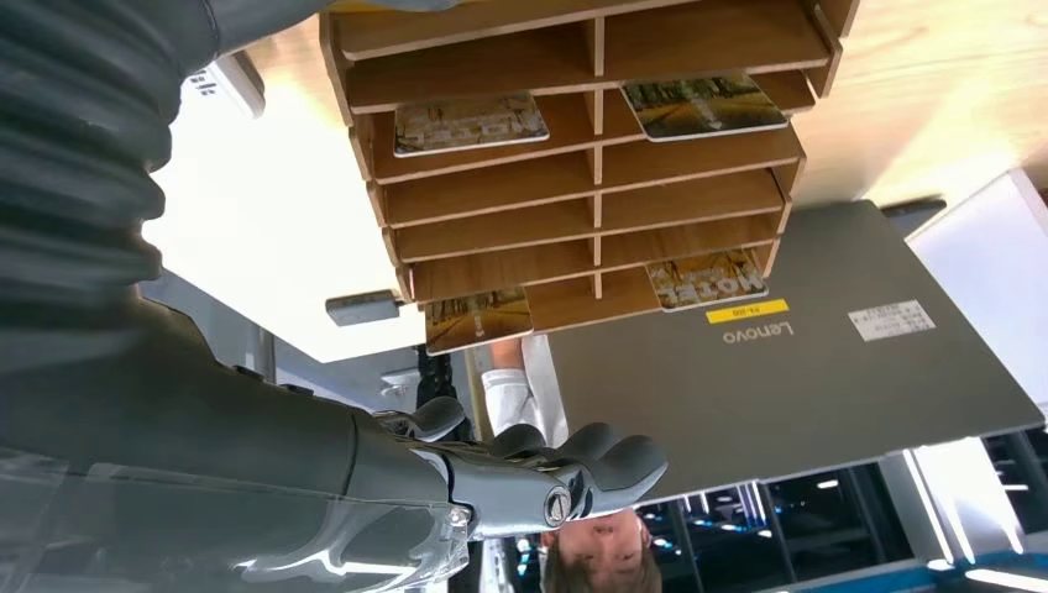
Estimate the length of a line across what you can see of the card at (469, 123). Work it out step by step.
Real span ≈ 5.1 cm
Edge pixels: (396, 132), (540, 115)
Span in the image = √((540 − 396)² + (132 − 115)²) = 145 px
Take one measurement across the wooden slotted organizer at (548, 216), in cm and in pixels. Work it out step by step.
Real span ≈ 20.3 cm
Edge pixels: (360, 165), (802, 165)
Span in the image = 802 − 360 = 442 px
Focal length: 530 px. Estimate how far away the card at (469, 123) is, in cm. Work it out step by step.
Depth = focal length × real span / span in the image = 530 × 5.1 / 145 = 18.6 cm
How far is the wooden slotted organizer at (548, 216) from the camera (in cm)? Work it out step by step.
Depth = focal length × real span / span in the image = 530 × 20.3 / 442 = 24.3 cm
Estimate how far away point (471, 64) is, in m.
0.204
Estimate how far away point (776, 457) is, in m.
0.381
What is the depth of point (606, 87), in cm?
20.5
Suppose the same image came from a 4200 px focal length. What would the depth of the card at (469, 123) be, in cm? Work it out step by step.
Depth = focal length × real span / span in the image = 4200 × 5.1 / 145 = 147.7 cm
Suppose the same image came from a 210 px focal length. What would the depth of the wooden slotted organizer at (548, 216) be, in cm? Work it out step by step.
Depth = focal length × real span / span in the image = 210 × 20.3 / 442 = 9.6 cm
